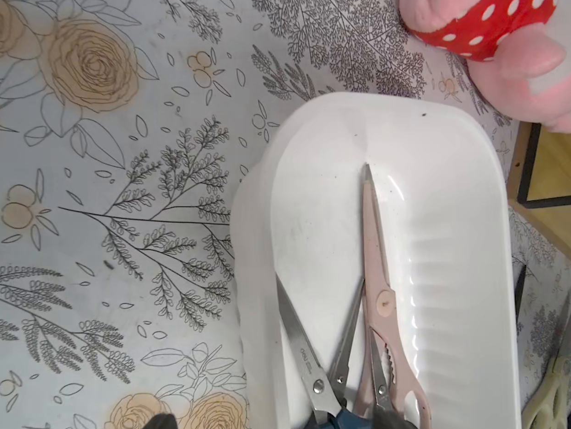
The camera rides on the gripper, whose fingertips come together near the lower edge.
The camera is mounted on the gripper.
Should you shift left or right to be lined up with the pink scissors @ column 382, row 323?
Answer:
right
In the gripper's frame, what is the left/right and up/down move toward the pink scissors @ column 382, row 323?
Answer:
7.6 cm right, 4.8 cm down
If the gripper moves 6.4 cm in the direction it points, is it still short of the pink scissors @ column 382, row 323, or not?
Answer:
Yep
